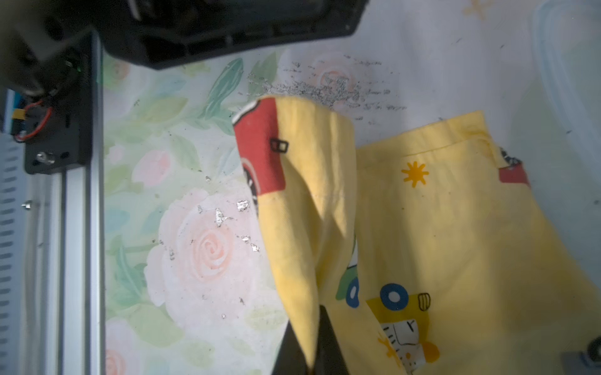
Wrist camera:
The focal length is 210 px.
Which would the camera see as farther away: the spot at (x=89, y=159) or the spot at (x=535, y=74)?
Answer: the spot at (x=89, y=159)
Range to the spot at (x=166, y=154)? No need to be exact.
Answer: about 21 cm
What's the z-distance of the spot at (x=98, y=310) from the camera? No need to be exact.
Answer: about 20 cm
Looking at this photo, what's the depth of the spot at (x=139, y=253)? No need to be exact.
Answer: about 20 cm
